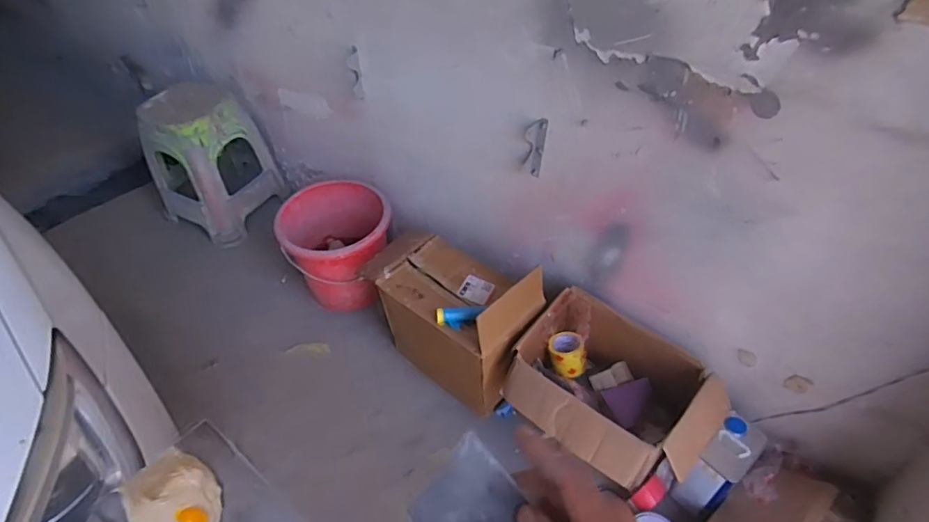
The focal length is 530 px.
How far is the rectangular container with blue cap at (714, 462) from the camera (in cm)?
132.0
